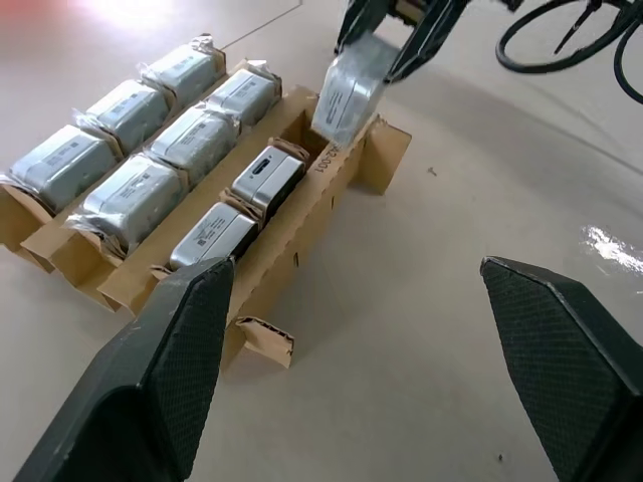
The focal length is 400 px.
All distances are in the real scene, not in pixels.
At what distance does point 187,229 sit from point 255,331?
0.193 ft

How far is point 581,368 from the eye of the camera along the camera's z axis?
6.5 centimetres

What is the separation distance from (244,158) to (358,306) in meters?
0.10

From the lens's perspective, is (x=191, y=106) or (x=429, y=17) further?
(x=191, y=106)

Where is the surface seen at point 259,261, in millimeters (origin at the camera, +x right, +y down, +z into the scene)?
(-29, 9, 188)

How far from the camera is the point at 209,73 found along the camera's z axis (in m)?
0.25

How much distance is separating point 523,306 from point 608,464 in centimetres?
3.0

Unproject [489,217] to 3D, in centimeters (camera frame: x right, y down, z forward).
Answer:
(11.4, -1.7, 26.8)

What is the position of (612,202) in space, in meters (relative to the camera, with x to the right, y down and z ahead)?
(0.217, -0.030, 0.293)

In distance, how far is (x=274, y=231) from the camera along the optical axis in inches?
7.84

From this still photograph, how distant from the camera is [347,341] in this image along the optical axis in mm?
201

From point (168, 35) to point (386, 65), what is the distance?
0.23m

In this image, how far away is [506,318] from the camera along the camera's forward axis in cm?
9.2

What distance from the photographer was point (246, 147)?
226 millimetres

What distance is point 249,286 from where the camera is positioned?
17.9 cm

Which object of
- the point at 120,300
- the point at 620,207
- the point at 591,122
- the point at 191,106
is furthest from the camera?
the point at 591,122

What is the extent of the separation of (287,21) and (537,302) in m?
0.38

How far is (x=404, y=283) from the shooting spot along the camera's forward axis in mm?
228

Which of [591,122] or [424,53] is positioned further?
[591,122]

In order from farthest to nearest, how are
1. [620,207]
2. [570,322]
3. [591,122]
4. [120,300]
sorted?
[591,122] > [620,207] > [120,300] > [570,322]

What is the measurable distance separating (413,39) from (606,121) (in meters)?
0.27

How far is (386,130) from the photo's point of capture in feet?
0.79

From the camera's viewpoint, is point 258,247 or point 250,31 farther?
point 250,31
